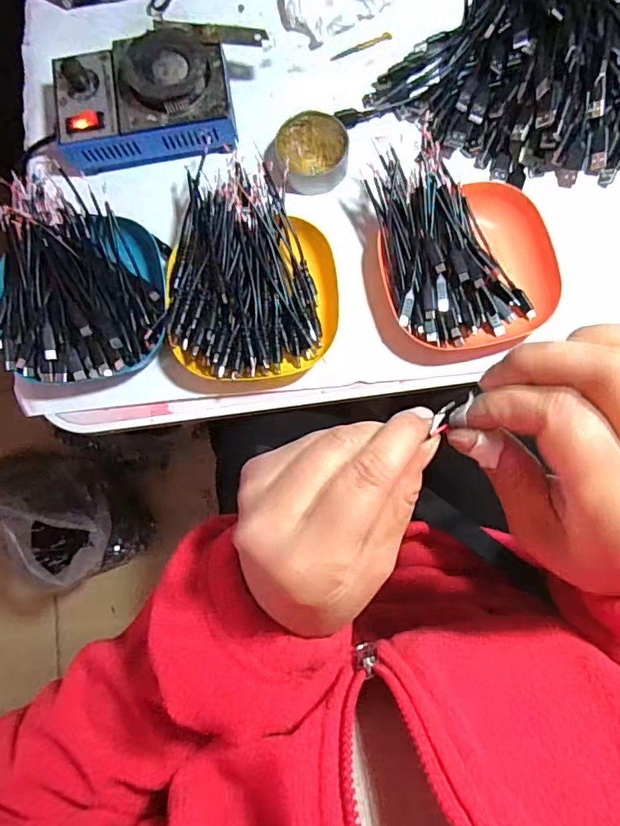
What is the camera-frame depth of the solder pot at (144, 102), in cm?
45.0
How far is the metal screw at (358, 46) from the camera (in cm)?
49.2
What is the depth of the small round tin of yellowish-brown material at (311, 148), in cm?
45.7
